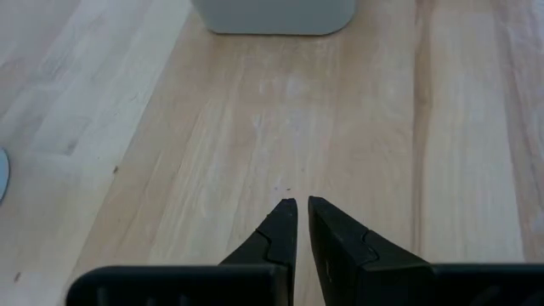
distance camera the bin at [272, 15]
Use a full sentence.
In this image, the depth of the bin at [272, 15] is roughly 194 mm.
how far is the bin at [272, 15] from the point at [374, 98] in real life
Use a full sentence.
Between the point at [374, 98] and the bin at [272, 15], the distance is 93 mm.
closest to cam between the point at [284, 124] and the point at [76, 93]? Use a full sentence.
Comparing the point at [284, 124] with the point at [76, 93], the nearer to the camera is the point at [284, 124].
